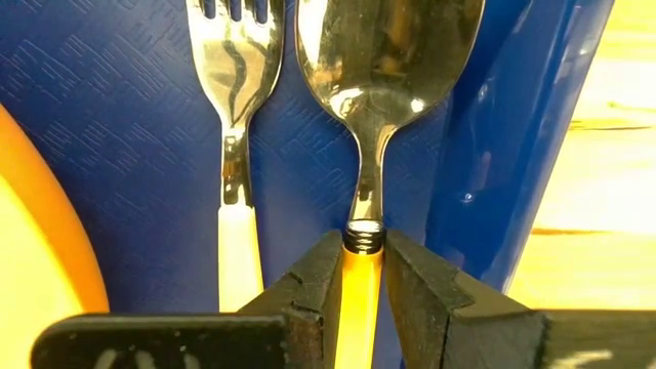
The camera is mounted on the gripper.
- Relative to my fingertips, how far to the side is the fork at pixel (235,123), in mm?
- Maybe 38 mm left.
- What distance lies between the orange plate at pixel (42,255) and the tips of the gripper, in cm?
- Close to 8.4 cm.
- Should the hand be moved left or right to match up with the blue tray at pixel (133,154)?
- Looks like left.
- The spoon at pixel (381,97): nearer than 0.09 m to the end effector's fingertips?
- Yes.
